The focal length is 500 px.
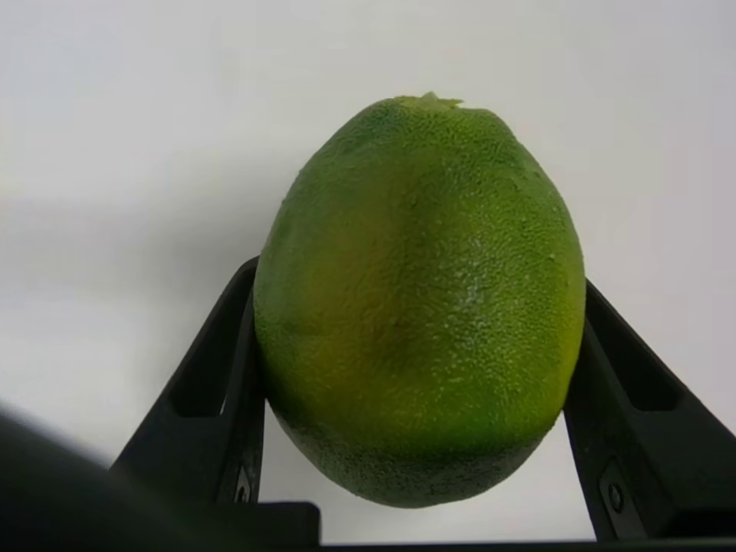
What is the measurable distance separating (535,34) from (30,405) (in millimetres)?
265

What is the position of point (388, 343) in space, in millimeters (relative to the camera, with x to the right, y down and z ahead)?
(3, 10, 74)

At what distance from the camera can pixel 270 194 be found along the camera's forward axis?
0.549 feet

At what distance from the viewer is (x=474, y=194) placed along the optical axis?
2.90 inches

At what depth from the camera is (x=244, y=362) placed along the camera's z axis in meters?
0.09

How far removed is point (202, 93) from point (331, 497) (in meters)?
0.18

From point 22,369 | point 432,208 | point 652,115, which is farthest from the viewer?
point 22,369

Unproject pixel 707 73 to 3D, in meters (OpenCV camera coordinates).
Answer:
(0.091, -0.054, 0.131)

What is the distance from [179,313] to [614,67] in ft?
0.56

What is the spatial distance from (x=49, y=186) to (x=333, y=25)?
121mm

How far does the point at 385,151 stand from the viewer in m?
0.08

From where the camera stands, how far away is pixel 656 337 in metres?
0.17

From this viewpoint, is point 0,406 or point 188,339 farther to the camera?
point 0,406

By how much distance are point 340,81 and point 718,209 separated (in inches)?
4.66

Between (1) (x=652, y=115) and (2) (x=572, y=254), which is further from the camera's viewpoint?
(1) (x=652, y=115)

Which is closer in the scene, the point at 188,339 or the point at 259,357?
the point at 259,357

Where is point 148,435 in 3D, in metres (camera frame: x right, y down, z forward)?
(-0.033, 0.024, 0.073)

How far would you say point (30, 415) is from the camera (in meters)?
0.24

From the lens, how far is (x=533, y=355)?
76mm

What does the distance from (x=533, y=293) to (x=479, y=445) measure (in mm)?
25

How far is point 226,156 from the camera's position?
6.45 inches

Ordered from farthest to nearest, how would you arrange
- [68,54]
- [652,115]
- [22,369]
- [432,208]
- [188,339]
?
1. [22,369]
2. [188,339]
3. [68,54]
4. [652,115]
5. [432,208]

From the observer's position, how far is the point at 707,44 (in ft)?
0.42
